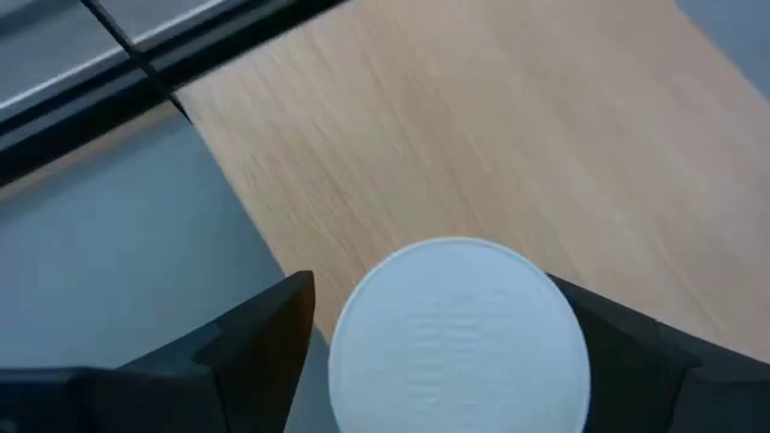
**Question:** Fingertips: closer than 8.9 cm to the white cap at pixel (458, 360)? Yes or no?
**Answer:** Yes

